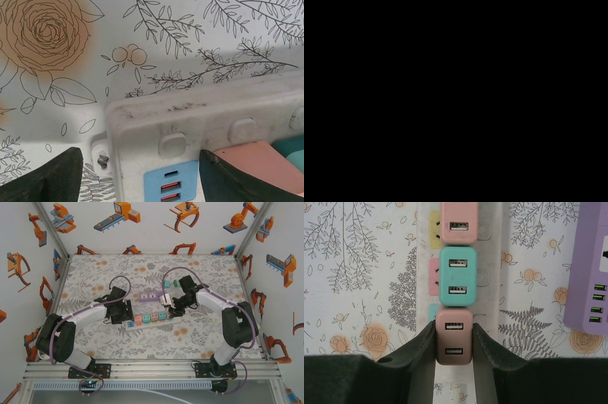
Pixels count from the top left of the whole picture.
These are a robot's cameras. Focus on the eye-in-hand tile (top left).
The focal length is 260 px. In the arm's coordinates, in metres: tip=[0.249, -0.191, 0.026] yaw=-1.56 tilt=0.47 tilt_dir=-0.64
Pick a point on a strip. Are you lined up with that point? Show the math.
Strip: pixel (214, 106)
Spot straight below the gripper: (139, 153)
Offset right in the image ≈ 0.038 m
Offset up in the image ≈ 0.028 m
Image right, in the arm's axes = (cos(yaw), sin(yaw)) = (cos(-1.56), sin(-1.56)) = (0.011, -1.000)
Image up, in the arm's axes = (-sin(yaw), cos(yaw)) = (1.000, 0.011)
Move = offset right * image right + offset up * image up = 0.038 * (0.011, -1.000) + 0.028 * (1.000, 0.011) = (0.028, -0.038) m
Goal = tip + move = (0.249, -0.191) + (0.028, -0.038) = (0.277, -0.229) m
Distance to move = sqrt(0.028^2 + (-0.038)^2) = 0.047 m
Lined up (within 0.02 m)? 0.047 >= 0.02, so no
